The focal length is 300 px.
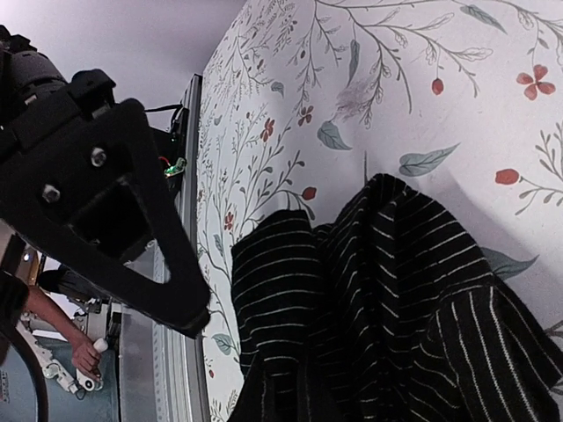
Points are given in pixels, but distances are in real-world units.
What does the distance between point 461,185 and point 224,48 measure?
1.451 ft

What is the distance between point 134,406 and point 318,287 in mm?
536

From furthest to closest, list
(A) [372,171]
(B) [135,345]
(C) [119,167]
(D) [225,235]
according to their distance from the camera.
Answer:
(B) [135,345]
(D) [225,235]
(A) [372,171]
(C) [119,167]

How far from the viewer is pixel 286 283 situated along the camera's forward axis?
0.088 m

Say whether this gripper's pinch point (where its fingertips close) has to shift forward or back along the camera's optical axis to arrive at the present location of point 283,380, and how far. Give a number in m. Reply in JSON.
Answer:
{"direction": "back", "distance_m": 0.019}

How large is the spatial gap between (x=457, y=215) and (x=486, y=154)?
23mm

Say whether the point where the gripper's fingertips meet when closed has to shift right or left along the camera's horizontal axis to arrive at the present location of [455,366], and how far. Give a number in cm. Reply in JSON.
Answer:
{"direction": "right", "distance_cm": 4.2}

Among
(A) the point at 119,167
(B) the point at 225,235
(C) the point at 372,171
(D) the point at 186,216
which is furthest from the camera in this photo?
(D) the point at 186,216

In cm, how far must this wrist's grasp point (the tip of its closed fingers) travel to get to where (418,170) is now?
8.5

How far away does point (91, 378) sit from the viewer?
2.028ft

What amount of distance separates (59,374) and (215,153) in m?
0.853

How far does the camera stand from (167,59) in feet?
1.773

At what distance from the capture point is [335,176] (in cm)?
14.5

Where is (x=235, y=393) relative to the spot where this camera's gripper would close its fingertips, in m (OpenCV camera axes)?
(-0.032, 0.068, 0.076)

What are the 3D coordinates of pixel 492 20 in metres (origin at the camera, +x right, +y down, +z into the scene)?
(0.085, -0.077, 0.085)

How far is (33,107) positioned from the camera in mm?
81

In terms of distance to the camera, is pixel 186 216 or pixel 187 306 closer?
pixel 187 306

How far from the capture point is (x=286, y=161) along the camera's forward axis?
0.611ft

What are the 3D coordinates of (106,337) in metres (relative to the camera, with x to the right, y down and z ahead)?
(-0.546, 0.398, 0.763)

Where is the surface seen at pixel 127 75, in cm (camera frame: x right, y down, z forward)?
(-33.6, -28.8, 54.4)

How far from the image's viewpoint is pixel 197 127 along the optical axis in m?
0.446

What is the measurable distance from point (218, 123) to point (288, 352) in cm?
29.3

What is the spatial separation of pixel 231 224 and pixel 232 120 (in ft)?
0.381

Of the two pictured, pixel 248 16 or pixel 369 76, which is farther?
pixel 248 16

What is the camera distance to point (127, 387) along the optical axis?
47.7 cm

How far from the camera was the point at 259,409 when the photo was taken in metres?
0.061

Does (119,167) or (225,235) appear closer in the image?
(119,167)
